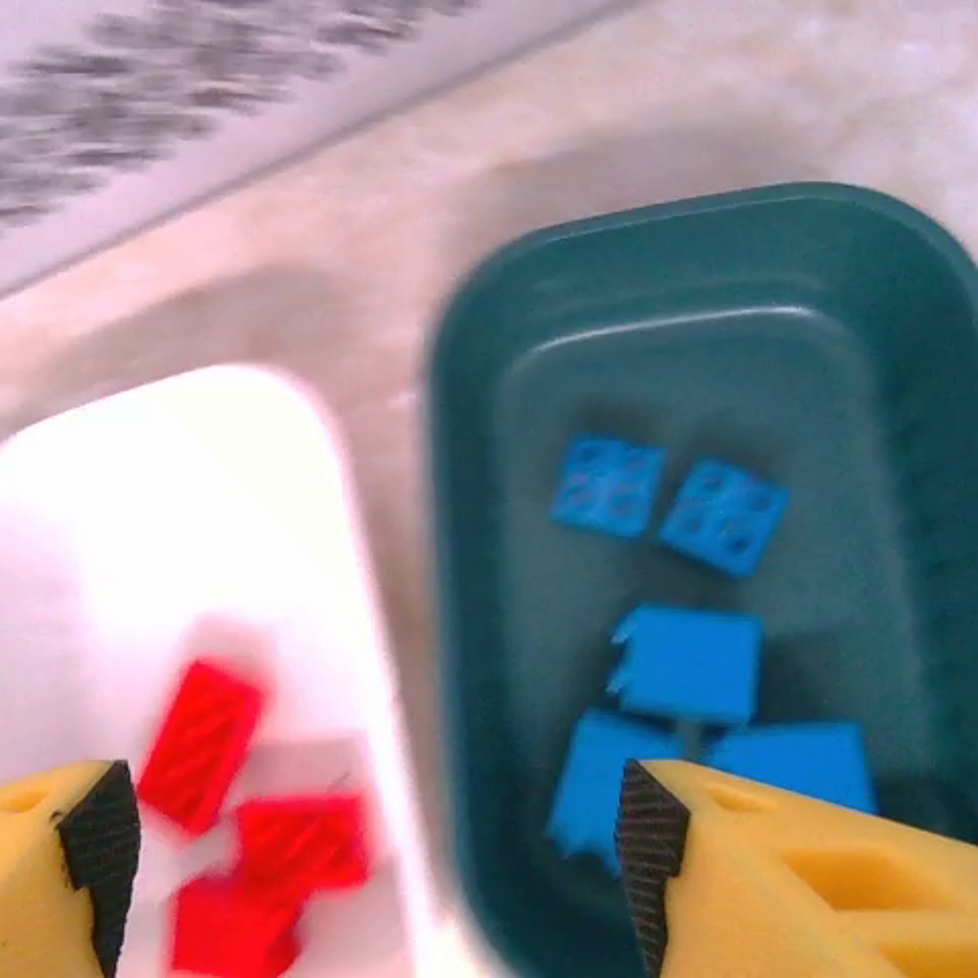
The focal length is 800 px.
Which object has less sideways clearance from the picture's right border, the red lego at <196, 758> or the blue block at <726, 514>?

the blue block

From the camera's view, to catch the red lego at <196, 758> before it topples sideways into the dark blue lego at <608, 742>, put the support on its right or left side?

right

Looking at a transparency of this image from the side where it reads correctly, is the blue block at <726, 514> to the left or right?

right

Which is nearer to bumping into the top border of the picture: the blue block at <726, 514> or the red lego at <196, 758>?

the blue block

